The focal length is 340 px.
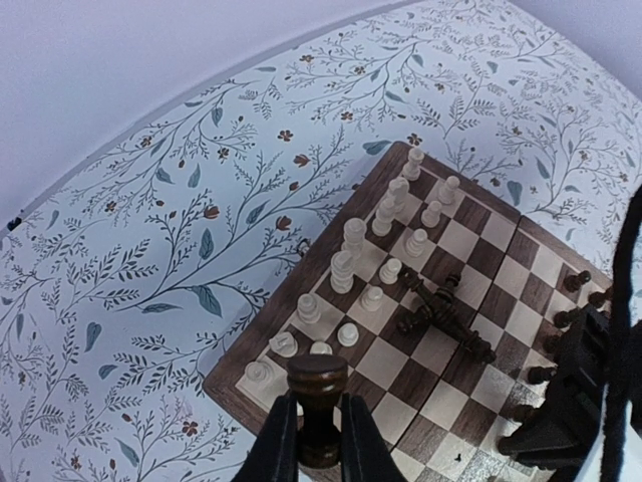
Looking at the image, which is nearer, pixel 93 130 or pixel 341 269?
pixel 341 269

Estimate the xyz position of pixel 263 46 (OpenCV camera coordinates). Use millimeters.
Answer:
(-81, -278, 447)

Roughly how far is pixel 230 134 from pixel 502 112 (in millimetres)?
338

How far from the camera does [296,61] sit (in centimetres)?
42.2

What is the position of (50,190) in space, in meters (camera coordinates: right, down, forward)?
(-0.354, -0.061, 0.354)

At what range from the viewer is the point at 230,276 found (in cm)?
29.7

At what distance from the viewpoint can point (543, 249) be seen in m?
0.270

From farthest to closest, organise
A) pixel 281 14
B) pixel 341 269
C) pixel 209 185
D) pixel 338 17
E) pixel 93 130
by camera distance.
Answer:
pixel 338 17, pixel 281 14, pixel 93 130, pixel 209 185, pixel 341 269

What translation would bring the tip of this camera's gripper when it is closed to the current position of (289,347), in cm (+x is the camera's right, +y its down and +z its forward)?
(-2.0, 2.3, 12.8)

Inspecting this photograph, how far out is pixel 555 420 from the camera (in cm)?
13.7

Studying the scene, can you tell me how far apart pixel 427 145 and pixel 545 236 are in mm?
158

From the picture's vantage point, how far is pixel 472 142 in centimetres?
35.5

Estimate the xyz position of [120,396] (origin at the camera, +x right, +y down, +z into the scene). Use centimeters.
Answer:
(-17.8, 14.4, 25.1)

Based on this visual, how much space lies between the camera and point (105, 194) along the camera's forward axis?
34.3 centimetres

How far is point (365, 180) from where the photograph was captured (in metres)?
0.306

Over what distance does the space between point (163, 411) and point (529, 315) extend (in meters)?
0.322

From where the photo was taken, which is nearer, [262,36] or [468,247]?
[468,247]

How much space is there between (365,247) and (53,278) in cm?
33.6

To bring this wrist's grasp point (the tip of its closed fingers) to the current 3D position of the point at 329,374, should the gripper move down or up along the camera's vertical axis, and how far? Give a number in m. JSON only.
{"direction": "up", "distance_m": 0.018}

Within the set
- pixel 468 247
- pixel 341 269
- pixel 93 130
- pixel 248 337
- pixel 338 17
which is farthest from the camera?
pixel 338 17

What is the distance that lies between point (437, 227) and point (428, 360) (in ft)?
0.372

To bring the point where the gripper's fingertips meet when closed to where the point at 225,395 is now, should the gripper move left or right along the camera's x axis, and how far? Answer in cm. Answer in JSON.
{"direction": "left", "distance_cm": 7.0}

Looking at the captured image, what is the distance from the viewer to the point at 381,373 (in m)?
0.235

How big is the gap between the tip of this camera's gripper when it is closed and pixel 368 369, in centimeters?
15.5

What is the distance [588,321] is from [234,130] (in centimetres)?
37.5

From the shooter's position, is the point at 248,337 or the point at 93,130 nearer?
the point at 248,337

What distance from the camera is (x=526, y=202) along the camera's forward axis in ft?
1.052
